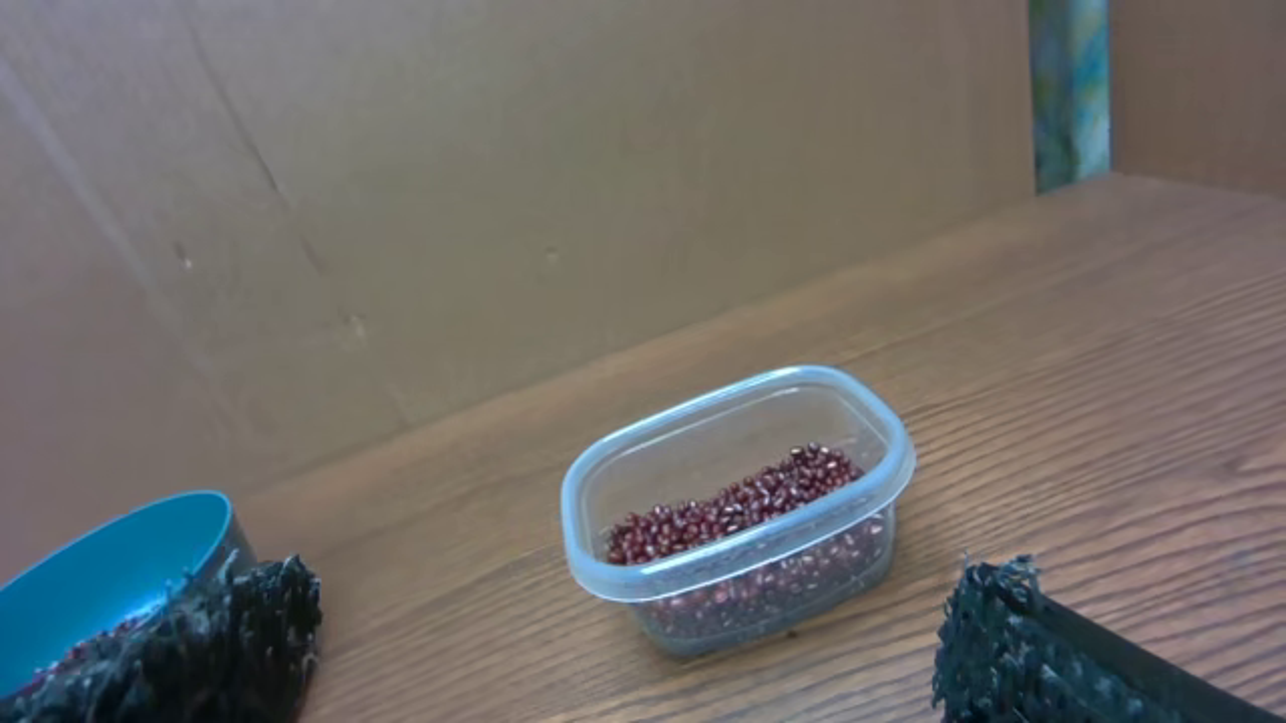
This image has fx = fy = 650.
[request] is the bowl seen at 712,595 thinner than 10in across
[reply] Yes.
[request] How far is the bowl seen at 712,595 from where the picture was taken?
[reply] 27.9cm or so.
